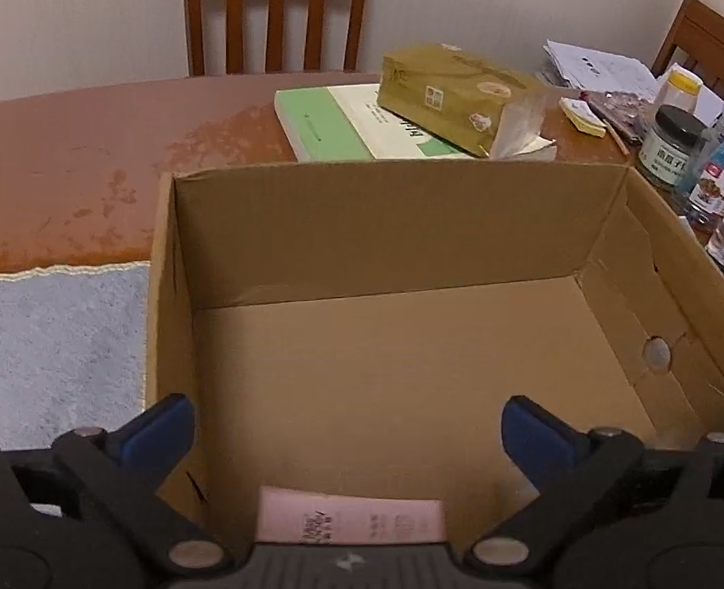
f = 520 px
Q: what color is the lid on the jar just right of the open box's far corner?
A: The lid is black.
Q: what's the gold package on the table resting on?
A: It's resting on a book.
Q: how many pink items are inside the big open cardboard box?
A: There is one pink item in the box.
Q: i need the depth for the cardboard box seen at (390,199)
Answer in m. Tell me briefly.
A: 0.277 m from the camera.
